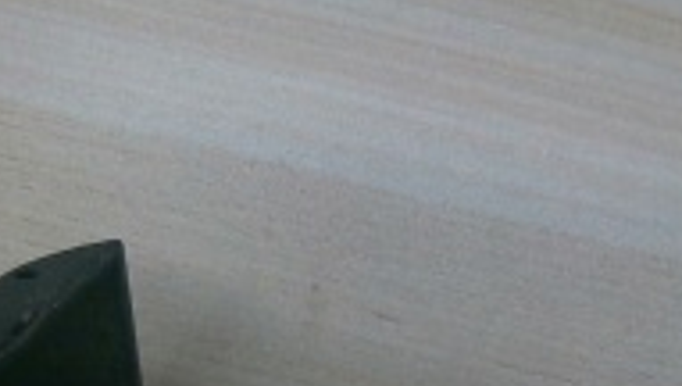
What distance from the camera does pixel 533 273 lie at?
107 mm

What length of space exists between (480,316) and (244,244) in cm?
3.5

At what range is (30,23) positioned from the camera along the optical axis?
0.139 m

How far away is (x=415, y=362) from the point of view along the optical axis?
0.103 meters

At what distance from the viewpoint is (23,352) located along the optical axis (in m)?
0.068

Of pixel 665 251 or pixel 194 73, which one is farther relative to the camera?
pixel 194 73

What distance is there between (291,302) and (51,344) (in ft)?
0.135

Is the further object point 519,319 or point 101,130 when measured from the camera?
point 101,130

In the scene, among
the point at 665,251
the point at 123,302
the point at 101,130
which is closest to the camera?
the point at 123,302

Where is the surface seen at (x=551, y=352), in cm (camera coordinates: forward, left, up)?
(10.1, -2.8, -2.1)

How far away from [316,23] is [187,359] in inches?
2.32

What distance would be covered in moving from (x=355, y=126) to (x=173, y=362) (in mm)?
44

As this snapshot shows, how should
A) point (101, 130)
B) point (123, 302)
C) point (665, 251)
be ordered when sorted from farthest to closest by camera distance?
point (101, 130) → point (665, 251) → point (123, 302)

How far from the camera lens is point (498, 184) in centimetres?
11.4

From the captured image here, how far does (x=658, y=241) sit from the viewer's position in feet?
0.349

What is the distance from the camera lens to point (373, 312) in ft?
0.350

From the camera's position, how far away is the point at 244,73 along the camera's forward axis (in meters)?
0.129

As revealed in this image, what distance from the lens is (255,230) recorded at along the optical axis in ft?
0.377

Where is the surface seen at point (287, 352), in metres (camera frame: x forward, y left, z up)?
(0.106, 0.007, -0.022)

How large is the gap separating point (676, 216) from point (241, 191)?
0.211ft

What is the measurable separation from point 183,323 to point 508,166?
0.170 feet

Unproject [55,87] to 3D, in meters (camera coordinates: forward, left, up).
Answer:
(0.131, 0.045, 0.017)

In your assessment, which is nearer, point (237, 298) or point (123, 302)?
point (123, 302)
